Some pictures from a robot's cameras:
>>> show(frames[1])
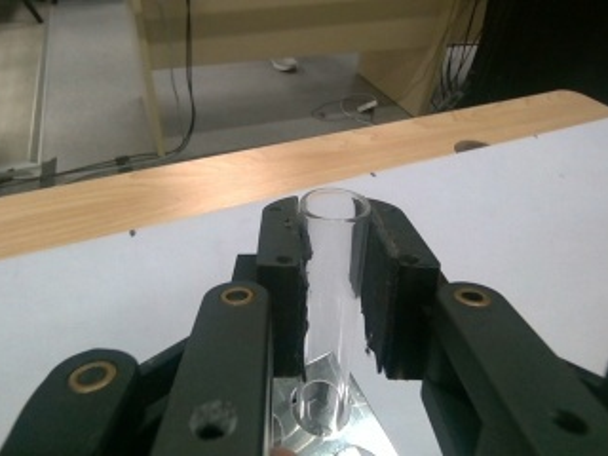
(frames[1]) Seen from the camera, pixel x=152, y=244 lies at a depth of 276 mm.
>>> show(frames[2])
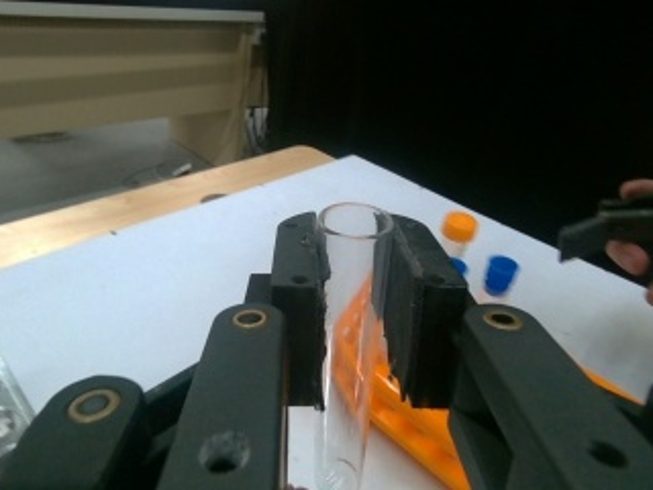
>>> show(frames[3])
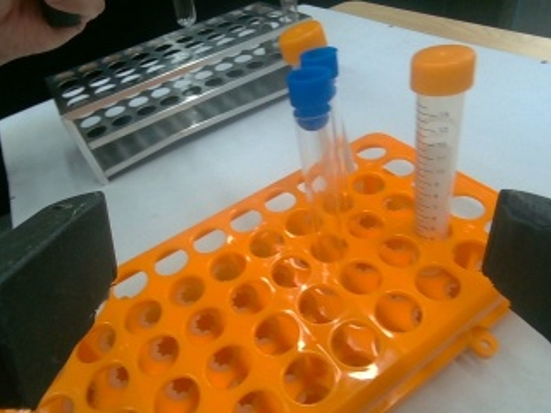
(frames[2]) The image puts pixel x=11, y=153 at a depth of 1877 mm.
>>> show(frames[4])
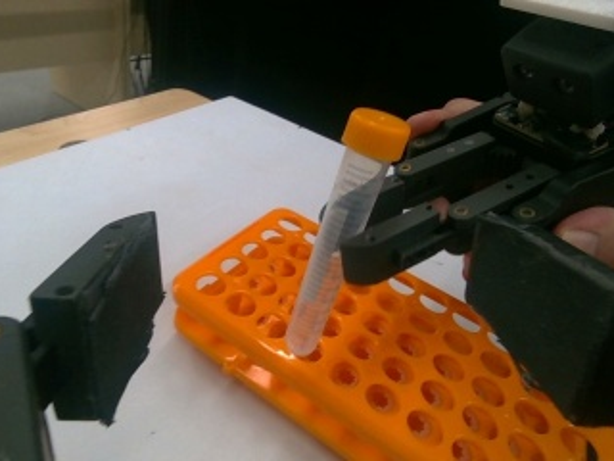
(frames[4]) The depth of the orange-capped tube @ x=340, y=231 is 160 mm.
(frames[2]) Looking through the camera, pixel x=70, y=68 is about 1353 mm away.
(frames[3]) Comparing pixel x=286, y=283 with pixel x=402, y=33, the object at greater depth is pixel x=402, y=33.
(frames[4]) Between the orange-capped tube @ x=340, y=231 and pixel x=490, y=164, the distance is 85 mm.
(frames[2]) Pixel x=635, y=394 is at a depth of 357 mm.
